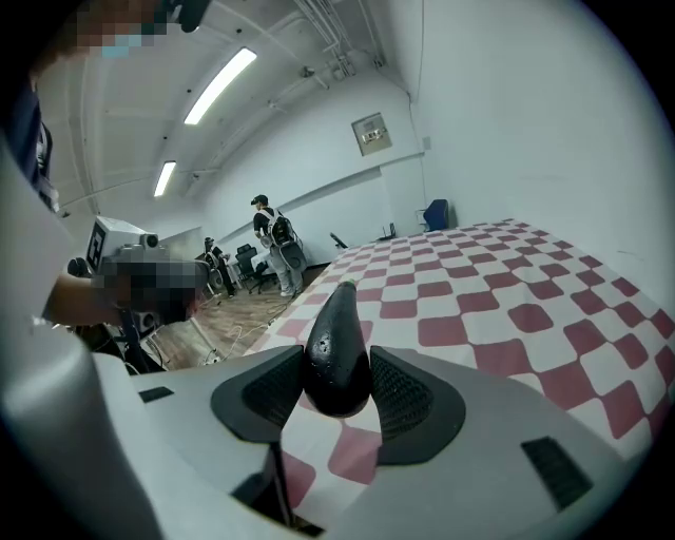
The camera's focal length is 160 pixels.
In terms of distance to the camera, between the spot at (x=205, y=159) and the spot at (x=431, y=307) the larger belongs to the spot at (x=205, y=159).
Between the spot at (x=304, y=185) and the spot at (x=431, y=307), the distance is 2.46 metres.
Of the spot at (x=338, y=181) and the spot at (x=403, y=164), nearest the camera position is the spot at (x=403, y=164).
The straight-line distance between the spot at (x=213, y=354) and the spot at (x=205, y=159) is 3.32 metres.
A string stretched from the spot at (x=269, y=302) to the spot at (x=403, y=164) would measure 2.71 metres.
